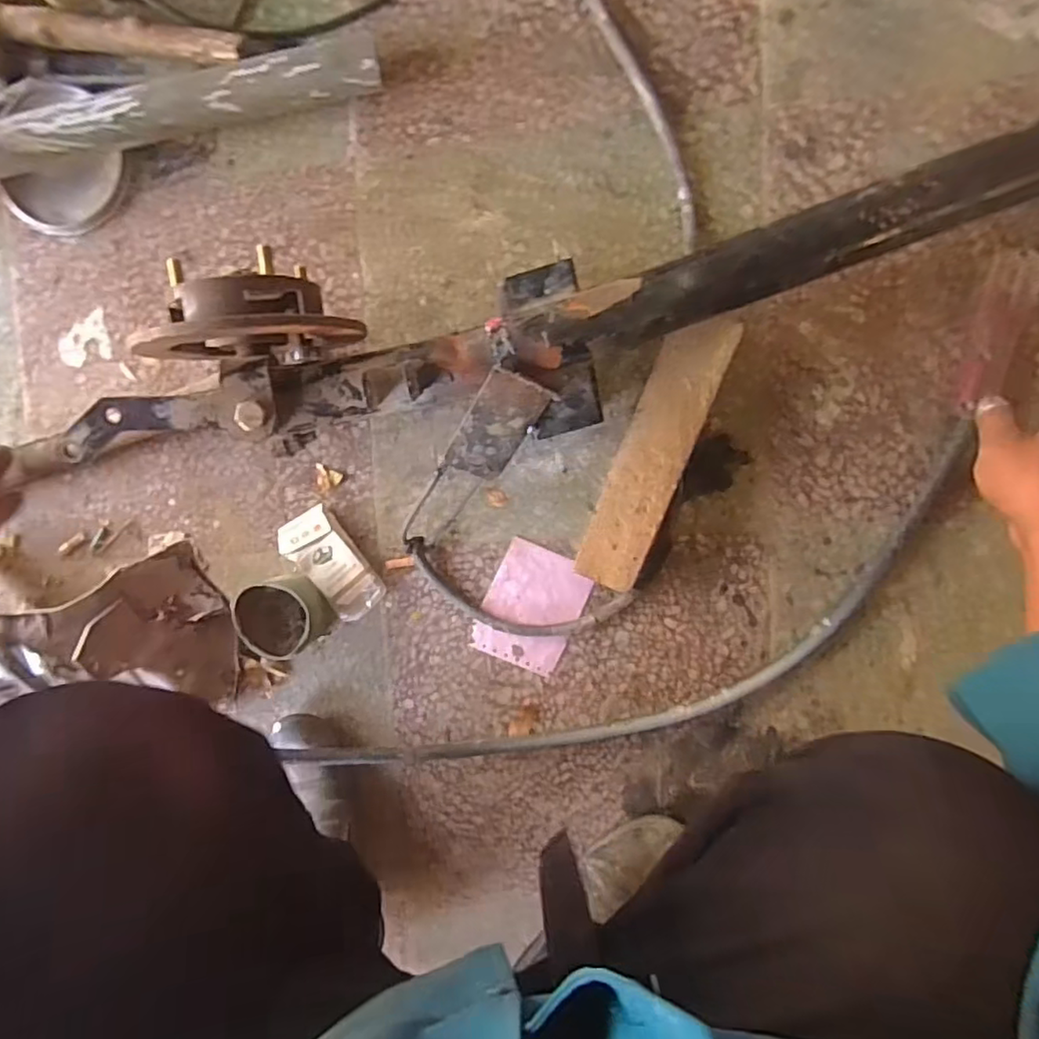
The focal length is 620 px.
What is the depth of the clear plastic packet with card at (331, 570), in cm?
67.5
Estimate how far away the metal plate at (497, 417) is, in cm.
56.8
